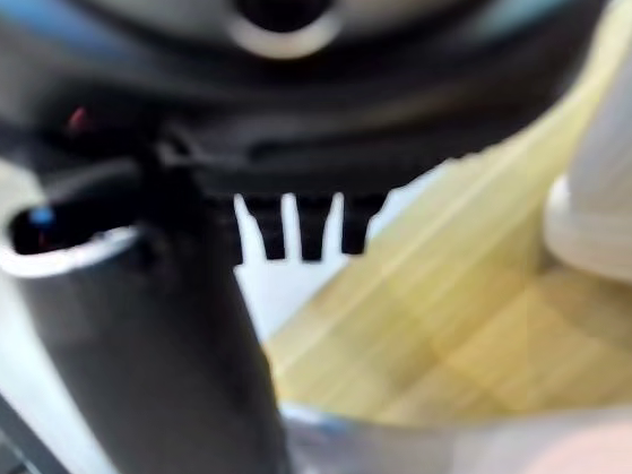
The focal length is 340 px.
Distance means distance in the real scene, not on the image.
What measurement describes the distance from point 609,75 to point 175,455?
24.9cm

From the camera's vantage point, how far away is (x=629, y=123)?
0.103 meters

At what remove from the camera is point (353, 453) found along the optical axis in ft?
0.443

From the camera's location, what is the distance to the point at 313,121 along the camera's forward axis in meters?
0.051

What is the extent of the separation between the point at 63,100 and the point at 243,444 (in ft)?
0.222

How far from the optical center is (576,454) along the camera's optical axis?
0.481ft

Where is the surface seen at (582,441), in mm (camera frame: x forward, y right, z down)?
(149, 120, 92)

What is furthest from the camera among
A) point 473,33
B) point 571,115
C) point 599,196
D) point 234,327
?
point 571,115

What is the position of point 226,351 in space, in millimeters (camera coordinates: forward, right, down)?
(63, -17, 22)

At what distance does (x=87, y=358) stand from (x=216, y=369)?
21 mm

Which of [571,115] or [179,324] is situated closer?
[179,324]

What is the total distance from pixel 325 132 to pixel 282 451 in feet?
0.247

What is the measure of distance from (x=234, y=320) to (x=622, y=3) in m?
0.255

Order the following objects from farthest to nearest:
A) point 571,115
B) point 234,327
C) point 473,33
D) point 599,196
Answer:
point 571,115, point 599,196, point 234,327, point 473,33

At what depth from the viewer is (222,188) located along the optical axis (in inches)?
2.62

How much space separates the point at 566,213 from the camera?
143 mm

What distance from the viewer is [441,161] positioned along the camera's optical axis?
0.063 meters

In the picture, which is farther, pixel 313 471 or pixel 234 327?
pixel 313 471

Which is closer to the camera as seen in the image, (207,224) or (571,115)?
(207,224)

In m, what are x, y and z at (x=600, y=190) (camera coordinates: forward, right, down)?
(0.121, 0.099, -0.016)

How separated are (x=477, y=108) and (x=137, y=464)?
0.084m

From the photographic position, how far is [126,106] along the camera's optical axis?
48 millimetres

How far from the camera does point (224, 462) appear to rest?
66 millimetres
